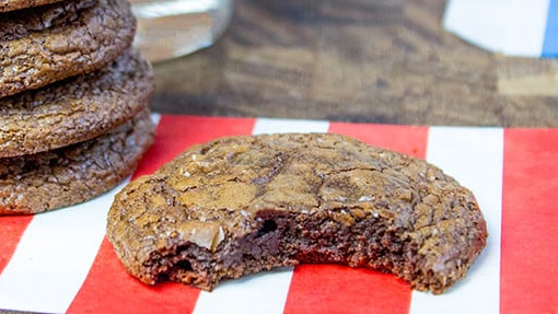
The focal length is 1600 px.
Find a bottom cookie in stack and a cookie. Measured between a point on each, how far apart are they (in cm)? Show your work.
Bottom cookie in stack: pixel (4, 143), depth ≈ 36.1 cm
Cookie: pixel (294, 212), depth ≈ 34.3 cm
Offset across the image ≈ 6.6 cm
Depth offset = 36.1 − 34.3 = 1.8 cm
Straight-line distance = √(offset across the image² + depth offset²) = √(6.6² + 1.8²) = 6.8 cm
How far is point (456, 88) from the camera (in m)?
0.437
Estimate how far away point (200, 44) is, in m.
0.466
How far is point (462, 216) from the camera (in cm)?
34.8
